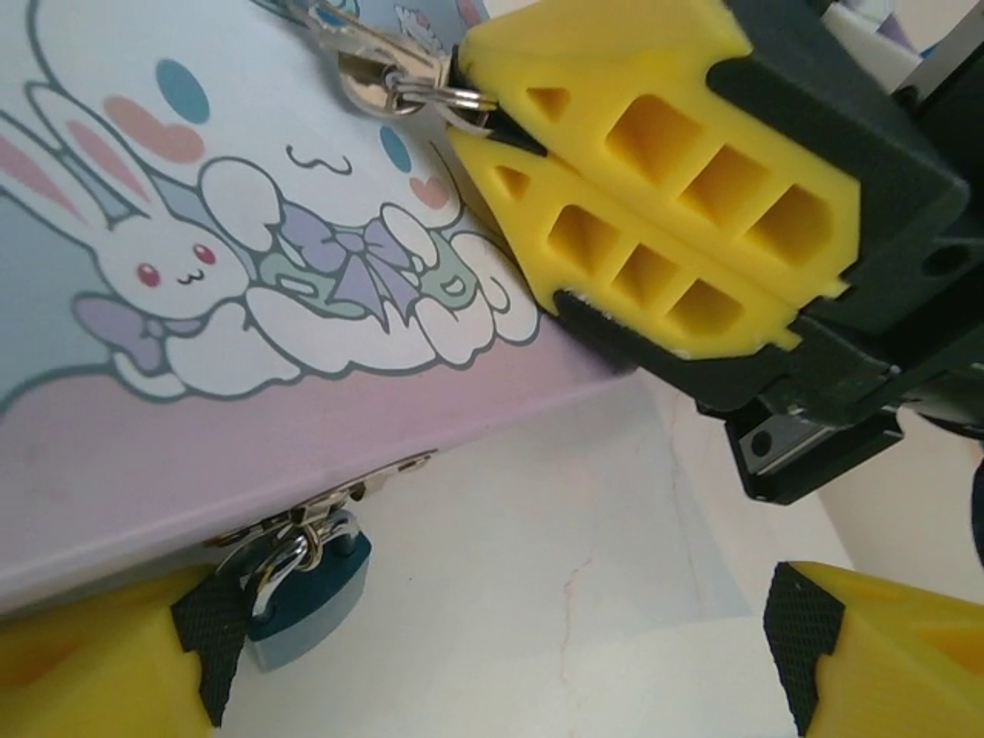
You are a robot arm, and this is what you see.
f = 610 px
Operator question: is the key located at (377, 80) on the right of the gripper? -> No.
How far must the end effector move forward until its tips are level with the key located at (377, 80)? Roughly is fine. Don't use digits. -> Three centimetres.
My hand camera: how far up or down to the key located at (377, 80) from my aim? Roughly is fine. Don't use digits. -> Up seven centimetres.
